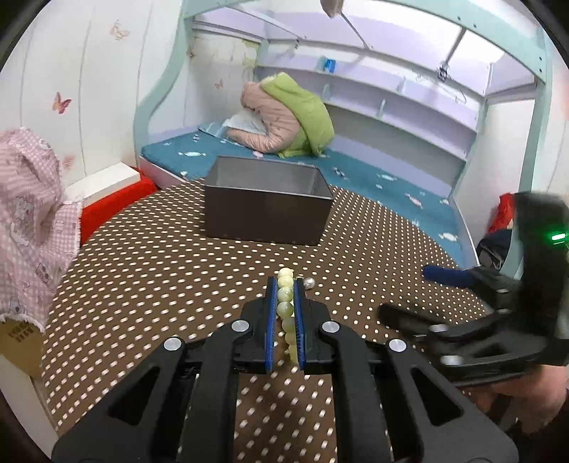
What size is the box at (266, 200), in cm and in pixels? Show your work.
Real size ≈ 13.6 cm
Edges: (204, 195), (331, 206)
Apparent size = √((331 - 204)² + (206 - 195)²) = 127 px
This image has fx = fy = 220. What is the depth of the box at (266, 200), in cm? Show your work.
Distance = focal length × real size / apparent size = 220 × 13.6 / 127 = 23.6 cm
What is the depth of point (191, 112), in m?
1.368
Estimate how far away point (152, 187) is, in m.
1.046
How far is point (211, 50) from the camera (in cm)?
115.0
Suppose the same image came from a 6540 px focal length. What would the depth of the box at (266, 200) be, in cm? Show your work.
Distance = focal length × real size / apparent size = 6540 × 13.6 / 127 = 700.3 cm
